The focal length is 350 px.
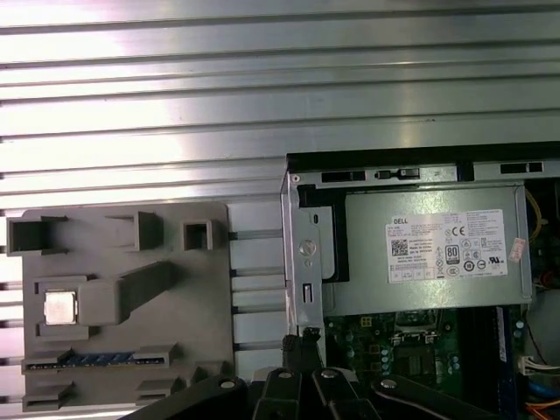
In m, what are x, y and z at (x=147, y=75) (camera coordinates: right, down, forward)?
(-0.145, -0.154, 0.381)

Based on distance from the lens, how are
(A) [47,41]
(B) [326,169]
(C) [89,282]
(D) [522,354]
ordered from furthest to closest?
(A) [47,41]
(D) [522,354]
(C) [89,282]
(B) [326,169]

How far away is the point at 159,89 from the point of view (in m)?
0.381

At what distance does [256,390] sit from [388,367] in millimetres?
292

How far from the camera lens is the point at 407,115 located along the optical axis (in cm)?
38.4

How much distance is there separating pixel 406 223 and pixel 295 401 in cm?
15.7

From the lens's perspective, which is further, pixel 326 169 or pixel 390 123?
pixel 390 123

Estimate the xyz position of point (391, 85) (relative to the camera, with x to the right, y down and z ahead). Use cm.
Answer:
(12.6, -14.5, 38.5)

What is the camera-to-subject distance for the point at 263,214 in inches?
14.89

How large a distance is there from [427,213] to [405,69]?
0.235 metres

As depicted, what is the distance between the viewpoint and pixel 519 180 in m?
0.221

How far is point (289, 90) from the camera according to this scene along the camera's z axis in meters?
0.383

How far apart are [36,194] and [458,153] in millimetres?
411

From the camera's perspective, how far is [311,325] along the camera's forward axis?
0.205 m

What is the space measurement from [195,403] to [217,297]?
0.284 meters

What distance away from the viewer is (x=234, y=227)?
0.378 m

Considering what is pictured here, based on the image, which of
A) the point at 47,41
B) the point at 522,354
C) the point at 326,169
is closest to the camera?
the point at 326,169

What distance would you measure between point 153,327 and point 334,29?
0.381 metres

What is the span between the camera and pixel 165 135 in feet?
1.246

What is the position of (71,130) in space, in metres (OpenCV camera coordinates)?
(-0.229, -0.093, 0.379)

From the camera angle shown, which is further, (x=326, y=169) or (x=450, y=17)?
(x=450, y=17)

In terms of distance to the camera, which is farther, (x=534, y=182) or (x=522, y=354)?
(x=522, y=354)

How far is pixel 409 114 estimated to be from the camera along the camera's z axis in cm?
38.5
